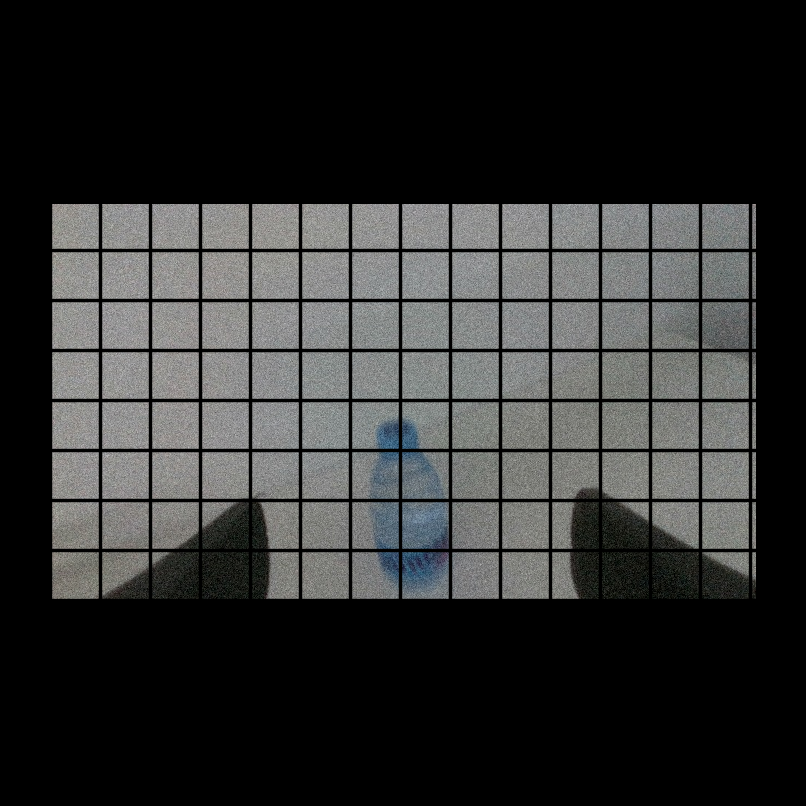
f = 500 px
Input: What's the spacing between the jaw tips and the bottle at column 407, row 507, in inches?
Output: About 10.5 inches straight-line.
